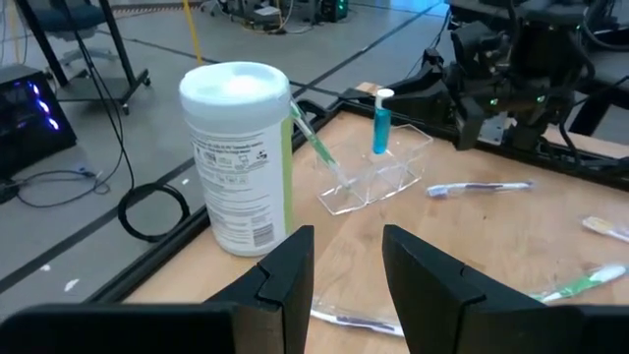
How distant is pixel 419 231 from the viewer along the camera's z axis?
44.4cm

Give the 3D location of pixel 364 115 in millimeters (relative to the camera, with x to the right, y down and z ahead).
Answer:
(103, -142, 699)

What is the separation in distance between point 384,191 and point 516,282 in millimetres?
212

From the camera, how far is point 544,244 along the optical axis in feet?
1.416

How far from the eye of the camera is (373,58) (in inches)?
134.96

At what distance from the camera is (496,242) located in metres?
0.433

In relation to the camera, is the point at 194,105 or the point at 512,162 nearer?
the point at 194,105

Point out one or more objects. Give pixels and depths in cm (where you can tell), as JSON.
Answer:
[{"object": "teal tube", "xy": [380, 126], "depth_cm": 43.4}, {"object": "green toothbrush", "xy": [313, 136], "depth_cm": 42.3}, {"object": "small clear cup", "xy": [382, 175]}]

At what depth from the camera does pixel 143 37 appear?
12.336 feet

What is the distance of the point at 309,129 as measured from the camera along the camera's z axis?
0.418m

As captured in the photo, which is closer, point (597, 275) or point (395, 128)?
point (597, 275)

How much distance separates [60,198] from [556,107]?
83.22 inches

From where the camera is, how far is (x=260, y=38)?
3.876m

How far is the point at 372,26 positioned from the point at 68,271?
4433 millimetres

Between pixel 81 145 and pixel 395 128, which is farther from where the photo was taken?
pixel 81 145

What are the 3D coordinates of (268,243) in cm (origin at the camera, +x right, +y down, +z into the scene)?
(-6.0, 7.9, 39.6)

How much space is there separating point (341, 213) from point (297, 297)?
39.8cm

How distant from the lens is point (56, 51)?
2.863 m
